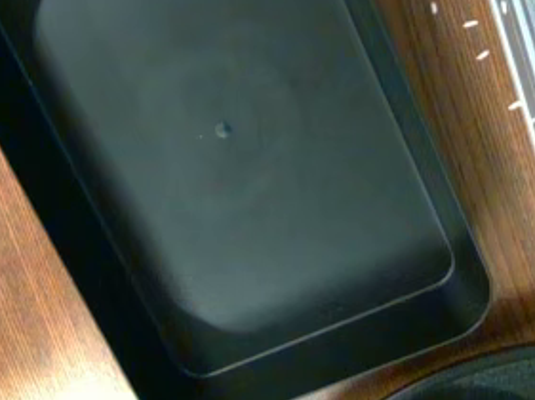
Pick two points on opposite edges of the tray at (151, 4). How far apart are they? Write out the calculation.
Actual size ≈ 19.4 cm
Opposite edges: (32, 198), (390, 43)
Size in pixels = √((390 - 32)² + (198 - 43)²) = 390 px
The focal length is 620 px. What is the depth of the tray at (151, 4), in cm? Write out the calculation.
Distance = focal length × actual size / size in pixels = 620 × 19.4 / 390 = 30.8 cm
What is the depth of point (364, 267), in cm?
33.6
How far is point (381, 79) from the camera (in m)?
0.31
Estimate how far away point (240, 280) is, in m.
0.34
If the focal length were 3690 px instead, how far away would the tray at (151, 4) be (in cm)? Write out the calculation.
Distance = focal length × actual size / size in pixels = 3690 × 19.4 / 390 = 183.6 cm
